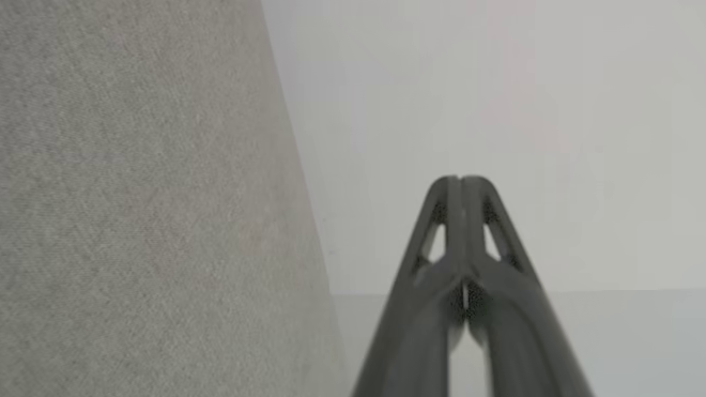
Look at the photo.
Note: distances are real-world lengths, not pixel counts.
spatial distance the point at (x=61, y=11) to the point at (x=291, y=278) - 28 centimeters
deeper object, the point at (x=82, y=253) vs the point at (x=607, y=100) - the point at (x=607, y=100)
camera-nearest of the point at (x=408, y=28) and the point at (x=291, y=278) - the point at (x=291, y=278)
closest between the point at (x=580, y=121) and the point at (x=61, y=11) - the point at (x=61, y=11)
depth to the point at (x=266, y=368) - 40 centimeters
